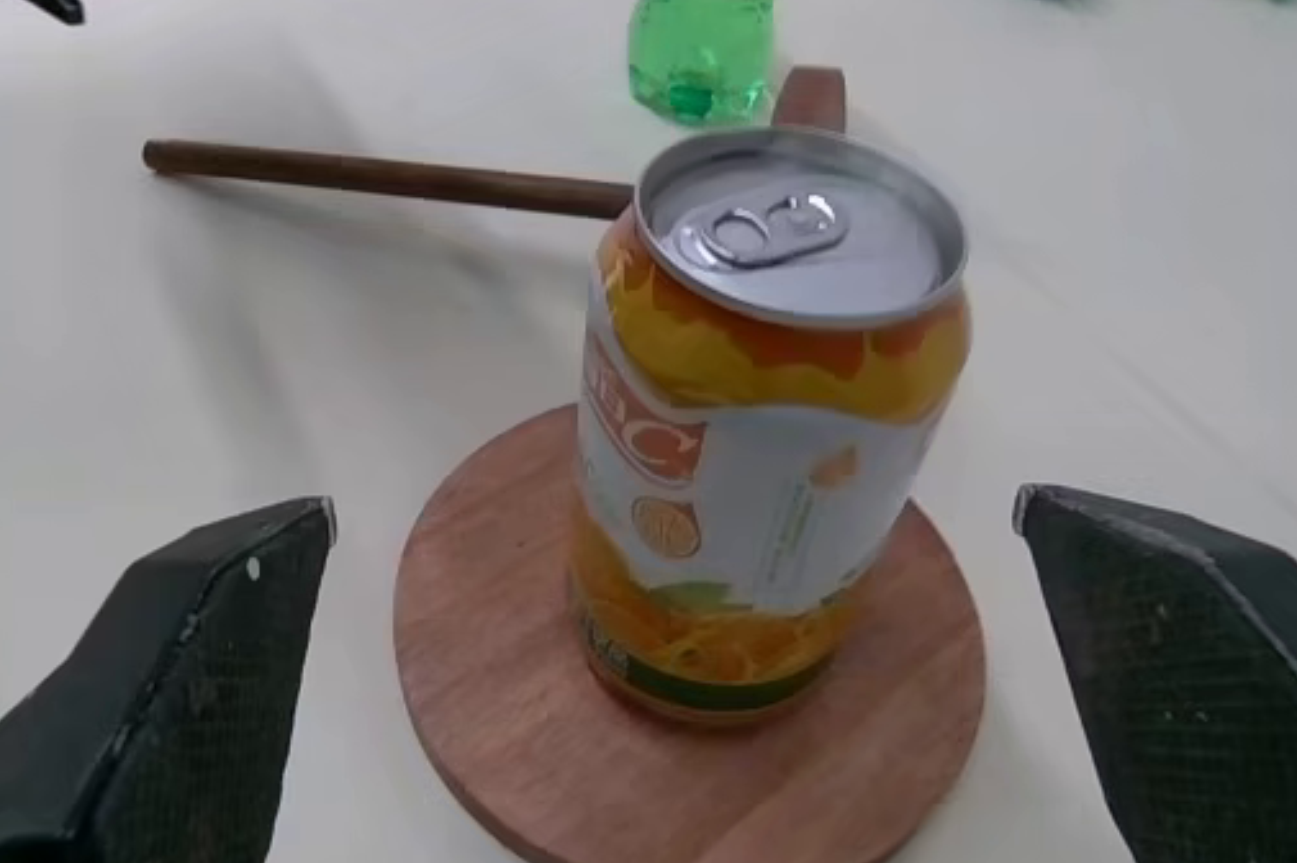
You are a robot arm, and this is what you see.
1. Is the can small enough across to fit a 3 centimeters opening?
nope
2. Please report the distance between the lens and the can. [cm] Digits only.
15
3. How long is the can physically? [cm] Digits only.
12
